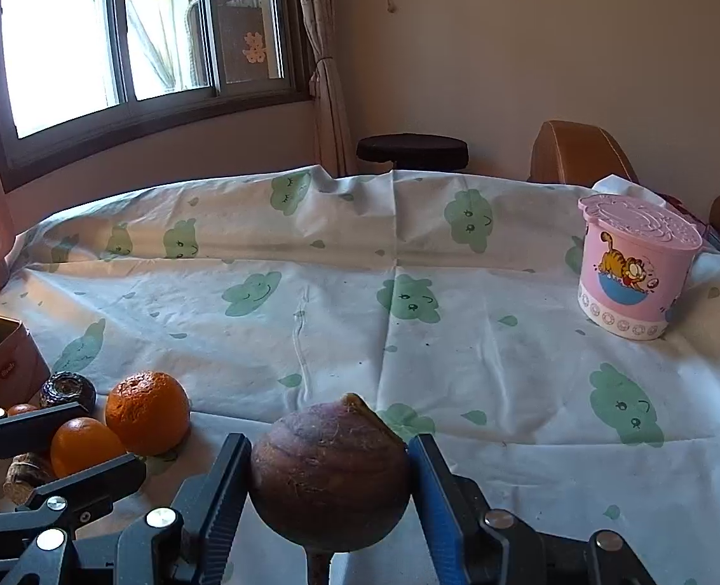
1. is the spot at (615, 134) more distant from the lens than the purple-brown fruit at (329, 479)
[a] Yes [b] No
a
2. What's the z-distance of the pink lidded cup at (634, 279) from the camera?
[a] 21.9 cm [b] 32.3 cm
a
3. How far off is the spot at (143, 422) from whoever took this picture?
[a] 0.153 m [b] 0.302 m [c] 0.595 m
a
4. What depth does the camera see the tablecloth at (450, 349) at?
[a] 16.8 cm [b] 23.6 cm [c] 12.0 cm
b
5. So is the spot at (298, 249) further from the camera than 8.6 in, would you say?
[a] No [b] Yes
b
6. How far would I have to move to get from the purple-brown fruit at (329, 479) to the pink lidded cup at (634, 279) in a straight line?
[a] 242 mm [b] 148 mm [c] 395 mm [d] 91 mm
a
